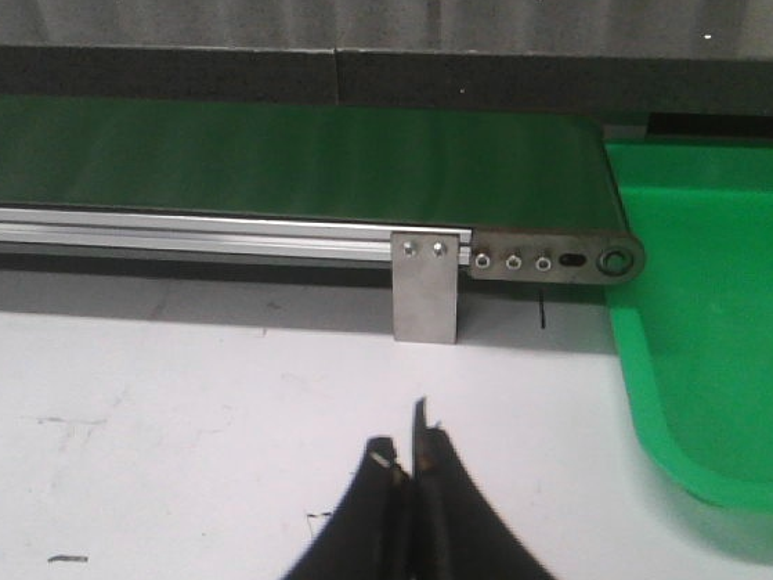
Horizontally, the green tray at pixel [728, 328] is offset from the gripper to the right.
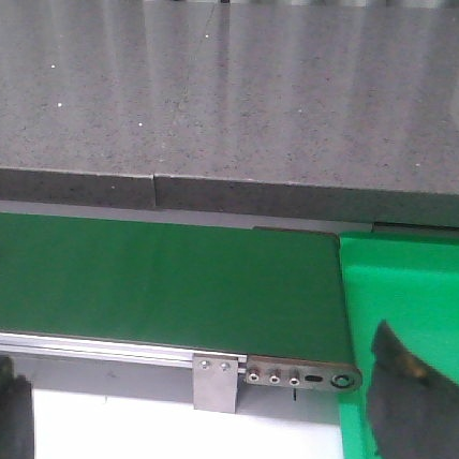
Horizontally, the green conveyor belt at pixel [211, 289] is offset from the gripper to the right.
